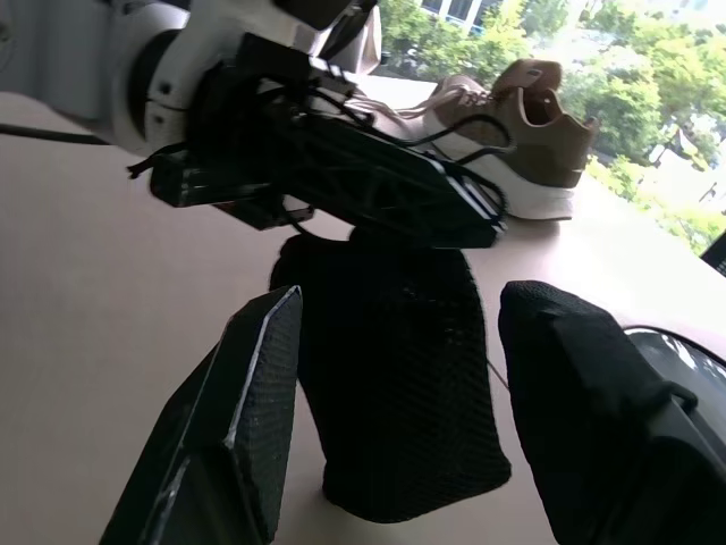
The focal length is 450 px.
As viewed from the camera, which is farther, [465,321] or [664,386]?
[465,321]

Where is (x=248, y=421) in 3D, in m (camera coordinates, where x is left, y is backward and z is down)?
(0.015, -0.062, 0.020)

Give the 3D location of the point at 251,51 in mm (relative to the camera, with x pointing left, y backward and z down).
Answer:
(33, -142, -70)

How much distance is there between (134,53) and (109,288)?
13.1 cm

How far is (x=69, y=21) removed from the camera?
0.157 m

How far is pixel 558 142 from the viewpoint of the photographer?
0.433m

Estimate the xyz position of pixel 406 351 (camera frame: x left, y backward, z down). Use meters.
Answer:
(-0.015, -0.135, 0.023)

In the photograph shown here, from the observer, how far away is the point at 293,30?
152 millimetres

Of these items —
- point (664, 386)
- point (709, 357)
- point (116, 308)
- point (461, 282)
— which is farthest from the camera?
point (709, 357)

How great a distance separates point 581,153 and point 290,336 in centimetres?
42.1

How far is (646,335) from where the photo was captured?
1.163 feet

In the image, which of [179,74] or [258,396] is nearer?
[258,396]

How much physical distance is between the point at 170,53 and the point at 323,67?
0.053 metres

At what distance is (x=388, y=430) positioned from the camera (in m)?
0.144

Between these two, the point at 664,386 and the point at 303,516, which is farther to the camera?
the point at 303,516

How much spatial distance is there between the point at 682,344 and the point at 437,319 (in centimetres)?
33.0

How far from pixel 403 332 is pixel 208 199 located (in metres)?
0.079

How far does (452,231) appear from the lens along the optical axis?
125 millimetres

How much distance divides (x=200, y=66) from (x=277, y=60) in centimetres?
2.9

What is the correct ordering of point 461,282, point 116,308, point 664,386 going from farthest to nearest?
point 116,308 > point 461,282 > point 664,386

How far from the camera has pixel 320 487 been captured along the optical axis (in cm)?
19.2

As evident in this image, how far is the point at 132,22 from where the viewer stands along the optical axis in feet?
0.526

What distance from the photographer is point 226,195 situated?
0.155 m
